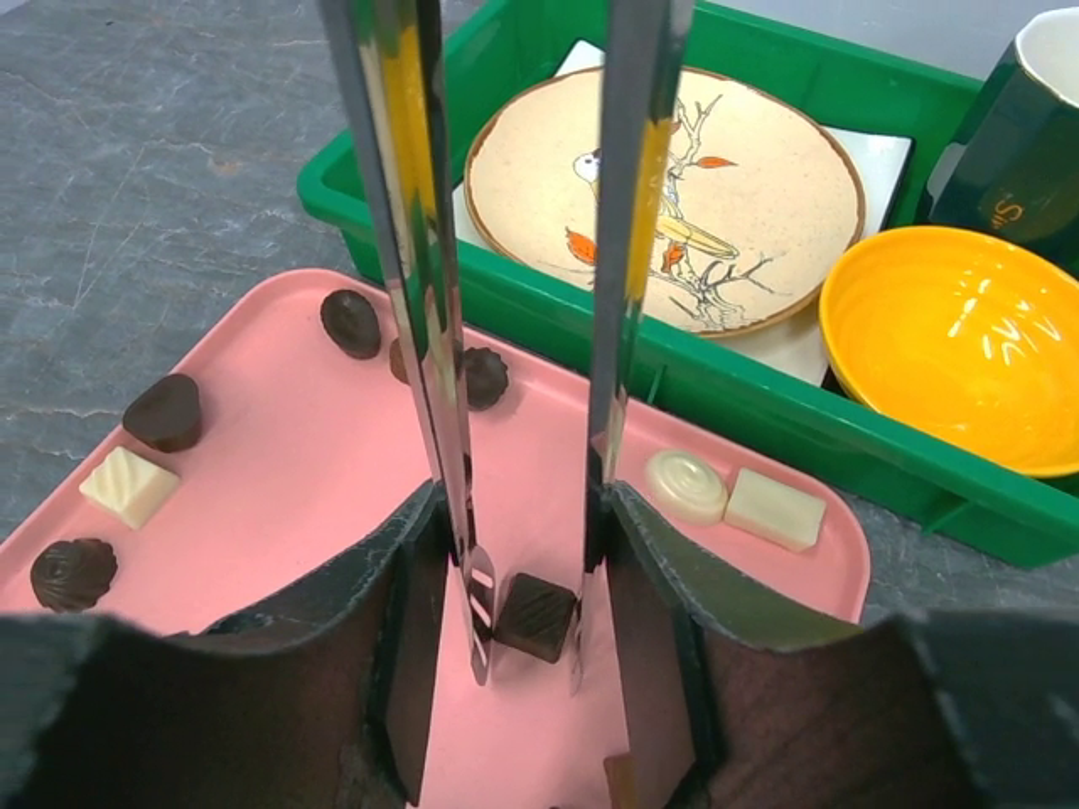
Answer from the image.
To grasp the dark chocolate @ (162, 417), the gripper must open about 30 mm.
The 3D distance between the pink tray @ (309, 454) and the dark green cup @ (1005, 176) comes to 327 mm.
